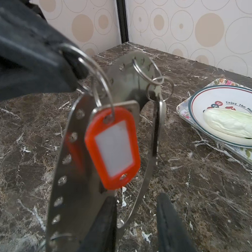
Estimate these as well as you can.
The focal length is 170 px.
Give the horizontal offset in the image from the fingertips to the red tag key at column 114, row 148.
0.9 cm left
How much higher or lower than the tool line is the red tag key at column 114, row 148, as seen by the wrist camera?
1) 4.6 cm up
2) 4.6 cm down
1
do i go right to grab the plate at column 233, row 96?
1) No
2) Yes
2
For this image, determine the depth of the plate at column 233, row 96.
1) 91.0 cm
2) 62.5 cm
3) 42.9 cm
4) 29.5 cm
3
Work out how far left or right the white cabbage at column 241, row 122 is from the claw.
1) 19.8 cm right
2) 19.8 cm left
1
